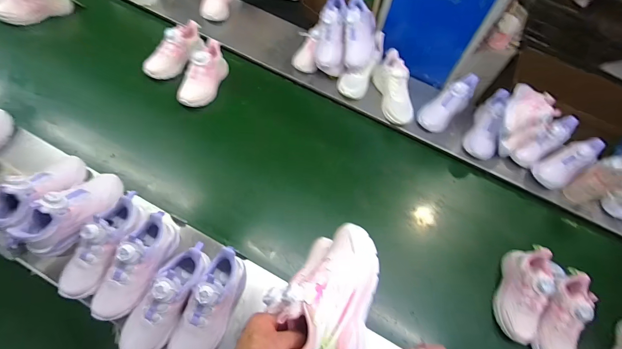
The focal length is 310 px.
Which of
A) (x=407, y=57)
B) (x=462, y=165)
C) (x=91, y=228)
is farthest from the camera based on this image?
(x=407, y=57)

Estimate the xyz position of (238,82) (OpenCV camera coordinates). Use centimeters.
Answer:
(-23.7, -30.1, 103.5)

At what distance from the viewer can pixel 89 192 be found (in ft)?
2.361

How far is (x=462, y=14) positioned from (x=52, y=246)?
1188 mm

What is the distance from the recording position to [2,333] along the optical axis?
1.530 metres

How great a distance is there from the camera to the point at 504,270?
2.536 feet

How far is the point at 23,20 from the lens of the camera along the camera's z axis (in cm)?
109.3

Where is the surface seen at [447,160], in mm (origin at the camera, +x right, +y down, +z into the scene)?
(420, -44, 953)

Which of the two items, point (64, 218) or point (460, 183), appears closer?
point (64, 218)

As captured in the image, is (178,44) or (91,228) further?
(178,44)

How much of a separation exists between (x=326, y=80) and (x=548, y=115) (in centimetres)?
66.4

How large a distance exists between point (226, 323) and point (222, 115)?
60.6 cm

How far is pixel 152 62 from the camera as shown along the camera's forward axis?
0.995m

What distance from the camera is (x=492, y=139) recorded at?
95.0 centimetres

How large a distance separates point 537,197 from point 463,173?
24.5 centimetres

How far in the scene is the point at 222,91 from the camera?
1.028 m

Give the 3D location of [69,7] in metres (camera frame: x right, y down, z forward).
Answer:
(-0.851, -0.588, 1.128)

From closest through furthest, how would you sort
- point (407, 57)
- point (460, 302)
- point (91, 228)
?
point (91, 228) < point (460, 302) < point (407, 57)

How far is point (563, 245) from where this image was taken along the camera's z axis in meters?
0.988

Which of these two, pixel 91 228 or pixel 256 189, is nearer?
pixel 91 228

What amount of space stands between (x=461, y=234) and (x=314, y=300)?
24.45 inches

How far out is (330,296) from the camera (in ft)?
1.334

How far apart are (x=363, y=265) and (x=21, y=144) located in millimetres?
864
